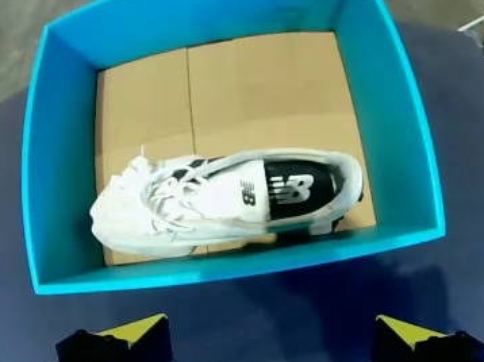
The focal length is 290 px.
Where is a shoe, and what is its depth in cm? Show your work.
Location: (175, 205)
Opposite edges: (224, 157), (228, 240)
Apparent size = √((228 - 224)² + (240 - 157)²) = 83 px
True size ≈ 7.2 cm
Depth = focal length · true size / apparent size = 290 · 7.2 / 83 = 25.2 cm
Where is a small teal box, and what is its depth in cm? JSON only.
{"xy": [222, 3], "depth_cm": 26.0}
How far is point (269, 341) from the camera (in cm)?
33.7
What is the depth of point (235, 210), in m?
0.24
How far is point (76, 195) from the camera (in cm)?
28.0
